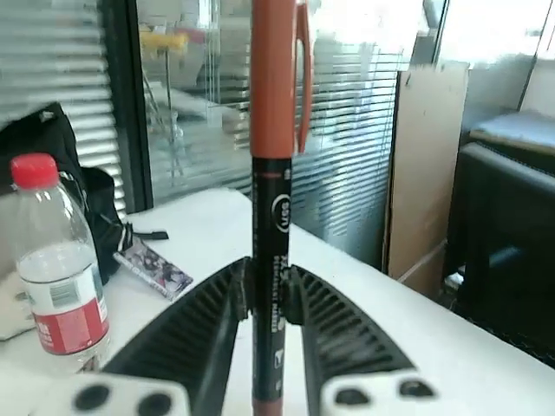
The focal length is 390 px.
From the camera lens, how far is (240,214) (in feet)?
2.377

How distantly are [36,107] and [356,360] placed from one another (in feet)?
2.018

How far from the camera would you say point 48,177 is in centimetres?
31.2

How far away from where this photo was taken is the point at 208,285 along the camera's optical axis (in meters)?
0.115

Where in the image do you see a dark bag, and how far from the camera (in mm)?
[51, 139], 422 mm

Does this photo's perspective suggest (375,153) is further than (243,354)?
Yes

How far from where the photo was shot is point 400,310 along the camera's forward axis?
515 mm

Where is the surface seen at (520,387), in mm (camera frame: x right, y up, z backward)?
(250, -191, -416)

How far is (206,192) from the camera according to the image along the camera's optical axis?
802 mm

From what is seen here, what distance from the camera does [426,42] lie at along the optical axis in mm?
1158

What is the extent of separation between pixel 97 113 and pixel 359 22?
661 millimetres

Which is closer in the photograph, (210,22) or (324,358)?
(324,358)

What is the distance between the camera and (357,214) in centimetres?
123.2

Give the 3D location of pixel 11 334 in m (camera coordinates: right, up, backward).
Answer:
(-0.292, -0.135, -0.416)

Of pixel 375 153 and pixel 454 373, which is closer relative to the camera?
pixel 454 373

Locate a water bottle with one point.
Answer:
[57,260]

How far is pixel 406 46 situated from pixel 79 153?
0.916 metres

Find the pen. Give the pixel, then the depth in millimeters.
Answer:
(273, 173), 118 millimeters

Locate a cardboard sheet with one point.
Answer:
(424, 173)

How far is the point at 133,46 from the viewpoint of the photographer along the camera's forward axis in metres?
0.594

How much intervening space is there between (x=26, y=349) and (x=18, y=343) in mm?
15
